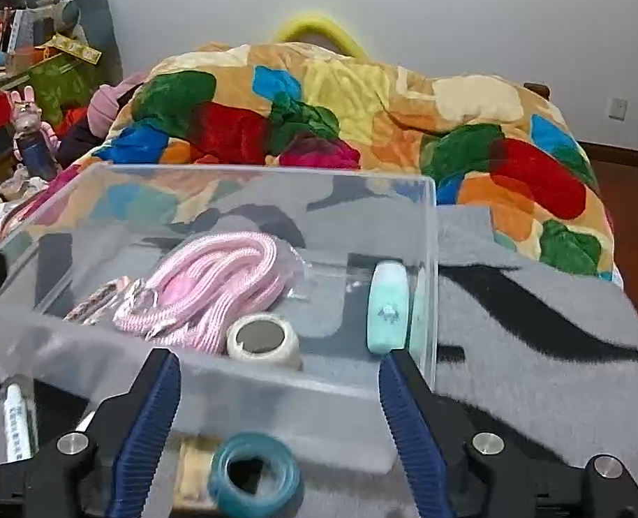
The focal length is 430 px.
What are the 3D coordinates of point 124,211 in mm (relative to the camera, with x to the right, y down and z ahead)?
(-156, -38, 322)

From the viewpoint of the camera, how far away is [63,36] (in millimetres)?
1371

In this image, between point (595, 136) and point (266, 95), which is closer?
point (266, 95)

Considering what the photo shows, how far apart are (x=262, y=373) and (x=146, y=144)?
2.083 feet

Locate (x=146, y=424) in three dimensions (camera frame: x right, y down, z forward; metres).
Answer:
(-0.036, 0.036, 0.083)

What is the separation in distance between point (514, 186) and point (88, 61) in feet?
5.437

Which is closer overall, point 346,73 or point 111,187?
point 111,187

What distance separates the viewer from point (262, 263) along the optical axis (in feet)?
0.899

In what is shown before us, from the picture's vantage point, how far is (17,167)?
1018 mm

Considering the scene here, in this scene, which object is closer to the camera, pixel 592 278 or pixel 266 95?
pixel 592 278

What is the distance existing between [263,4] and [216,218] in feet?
4.929

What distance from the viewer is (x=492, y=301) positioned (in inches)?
10.68

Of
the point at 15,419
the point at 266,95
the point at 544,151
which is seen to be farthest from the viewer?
the point at 266,95

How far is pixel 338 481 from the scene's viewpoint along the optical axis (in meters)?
0.183

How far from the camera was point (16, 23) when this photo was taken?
4.213 feet

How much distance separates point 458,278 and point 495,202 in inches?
11.22

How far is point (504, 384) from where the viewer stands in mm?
218

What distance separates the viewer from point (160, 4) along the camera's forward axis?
1.478 m

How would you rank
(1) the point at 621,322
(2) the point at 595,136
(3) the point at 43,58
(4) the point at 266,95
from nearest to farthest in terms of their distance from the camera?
(1) the point at 621,322, (4) the point at 266,95, (3) the point at 43,58, (2) the point at 595,136

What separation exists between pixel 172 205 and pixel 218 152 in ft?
1.423

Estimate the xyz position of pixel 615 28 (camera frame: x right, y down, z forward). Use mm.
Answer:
(1206, -890, 1227)

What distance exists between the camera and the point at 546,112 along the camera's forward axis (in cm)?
74.0

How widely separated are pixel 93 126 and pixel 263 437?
0.991 metres
